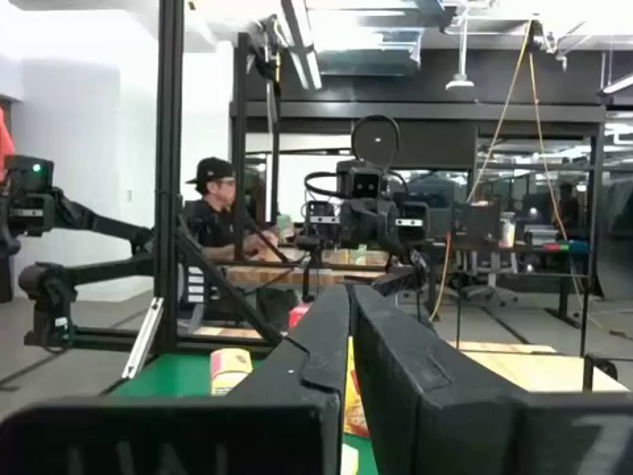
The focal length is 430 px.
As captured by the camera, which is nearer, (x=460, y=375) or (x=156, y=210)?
(x=460, y=375)

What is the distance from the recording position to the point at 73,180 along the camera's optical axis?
363.9cm

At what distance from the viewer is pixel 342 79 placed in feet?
13.646

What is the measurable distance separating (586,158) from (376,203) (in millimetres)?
4429

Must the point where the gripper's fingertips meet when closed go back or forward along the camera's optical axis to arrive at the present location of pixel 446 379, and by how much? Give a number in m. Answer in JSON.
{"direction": "back", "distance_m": 0.047}

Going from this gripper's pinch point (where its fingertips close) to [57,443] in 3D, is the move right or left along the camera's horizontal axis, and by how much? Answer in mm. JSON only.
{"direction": "left", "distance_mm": 32}

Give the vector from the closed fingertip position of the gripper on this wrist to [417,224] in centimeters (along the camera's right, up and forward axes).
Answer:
(14.1, 3.7, 54.0)

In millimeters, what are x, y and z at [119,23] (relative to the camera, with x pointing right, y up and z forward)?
(-1640, 1782, 3527)

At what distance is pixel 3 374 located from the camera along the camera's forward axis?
2.625 m

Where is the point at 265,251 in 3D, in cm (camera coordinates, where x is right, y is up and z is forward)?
(-25.4, -6.8, 215.4)

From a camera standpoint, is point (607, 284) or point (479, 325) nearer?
point (479, 325)

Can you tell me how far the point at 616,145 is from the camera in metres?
4.204

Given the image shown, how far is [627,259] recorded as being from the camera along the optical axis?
4.282 m

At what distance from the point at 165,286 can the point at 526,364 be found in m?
0.620

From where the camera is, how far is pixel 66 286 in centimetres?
81.8

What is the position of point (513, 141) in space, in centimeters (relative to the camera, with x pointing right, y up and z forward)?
(192.8, 93.7, 418.2)

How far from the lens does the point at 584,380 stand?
603 mm

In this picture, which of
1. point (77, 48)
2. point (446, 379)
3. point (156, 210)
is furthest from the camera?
point (77, 48)

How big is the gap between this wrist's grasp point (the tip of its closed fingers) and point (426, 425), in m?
0.053

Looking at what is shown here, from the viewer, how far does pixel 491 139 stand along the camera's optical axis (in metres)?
4.144

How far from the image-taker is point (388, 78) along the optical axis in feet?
13.575

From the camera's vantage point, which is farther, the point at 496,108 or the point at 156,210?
the point at 496,108

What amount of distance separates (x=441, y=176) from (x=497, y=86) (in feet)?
3.435

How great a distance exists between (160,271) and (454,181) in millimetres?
3693

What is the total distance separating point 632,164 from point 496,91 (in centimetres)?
154.6

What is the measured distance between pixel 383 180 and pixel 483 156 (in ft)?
12.737

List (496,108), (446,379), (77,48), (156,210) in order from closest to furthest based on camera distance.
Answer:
(446,379), (156,210), (77,48), (496,108)
